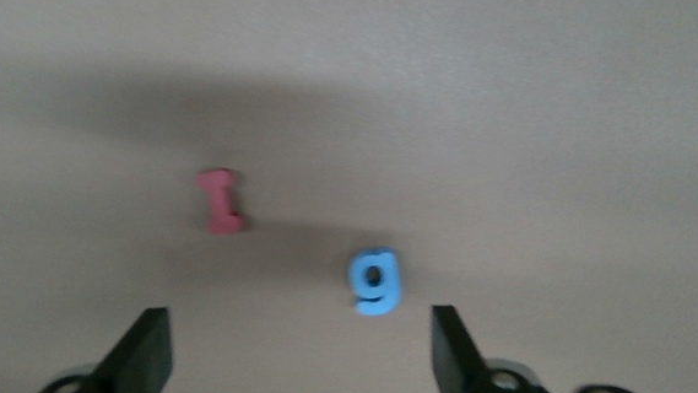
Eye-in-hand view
Would the gripper have to move left or right to meet the small blue curled foam letter?
right
How far away along the pointing direction is the small blue curled foam letter from the gripper fingertips?
0.082 meters
